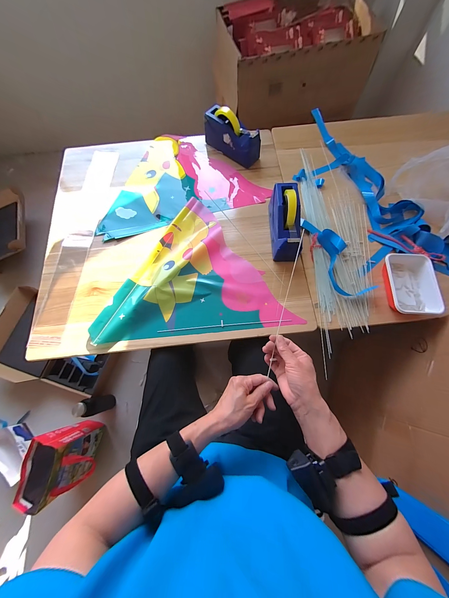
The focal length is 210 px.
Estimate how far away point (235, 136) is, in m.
0.683
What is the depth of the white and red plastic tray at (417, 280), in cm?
56.6
